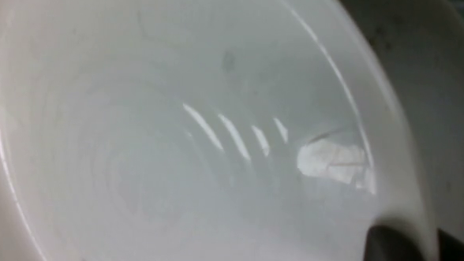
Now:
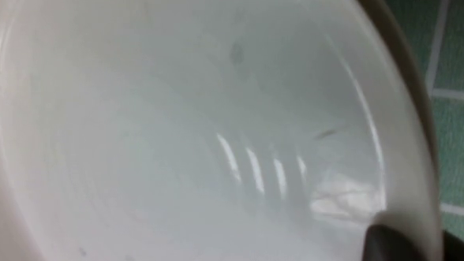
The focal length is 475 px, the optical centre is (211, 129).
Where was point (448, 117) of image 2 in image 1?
out of view
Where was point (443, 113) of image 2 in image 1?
out of view
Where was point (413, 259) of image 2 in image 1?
on the gripper
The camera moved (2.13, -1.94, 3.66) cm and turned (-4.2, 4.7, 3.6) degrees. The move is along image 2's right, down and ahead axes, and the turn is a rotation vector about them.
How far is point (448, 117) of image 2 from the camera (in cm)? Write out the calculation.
Match in image 1: out of view, so can't triangulate
Depth ≈ 18.6 cm
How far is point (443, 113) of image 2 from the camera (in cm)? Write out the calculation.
Match in image 1: out of view, so can't triangulate
Depth ≈ 18.6 cm
